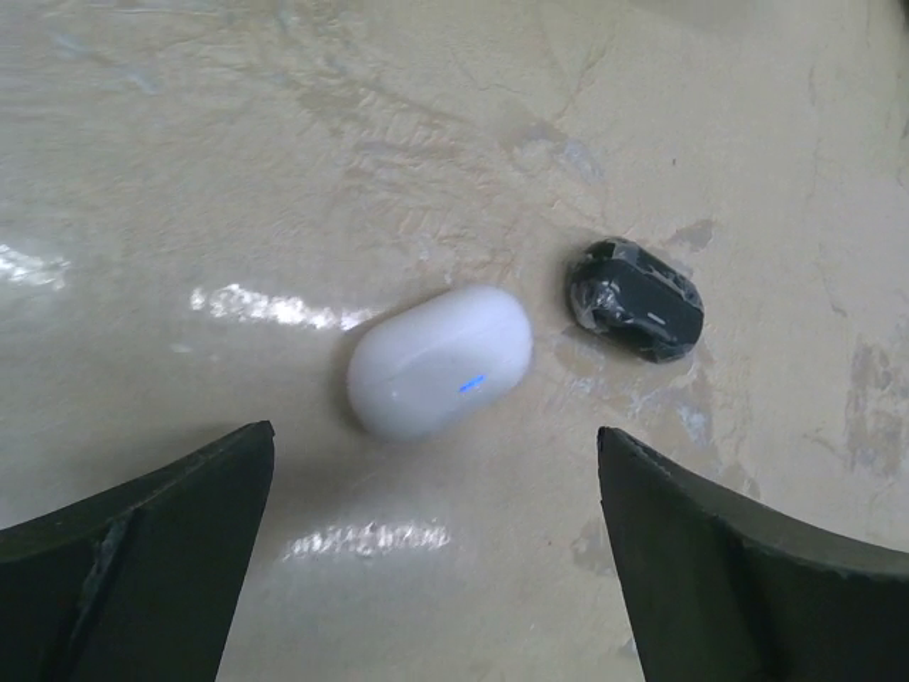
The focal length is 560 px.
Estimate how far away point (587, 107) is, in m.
0.231
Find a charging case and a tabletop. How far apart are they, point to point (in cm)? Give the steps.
Charging case: at (441, 358), depth: about 17.0 cm
Tabletop: at (213, 171), depth: about 16.1 cm
Offset across the image: about 8.6 cm
Depth offset = 17.0 - 16.1 = 0.9 cm
Distance = sqrt(offset across the image^2 + depth offset^2) = sqrt(8.6^2 + 0.9^2) = 8.6 cm
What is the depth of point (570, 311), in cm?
22.5
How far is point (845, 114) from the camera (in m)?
0.333
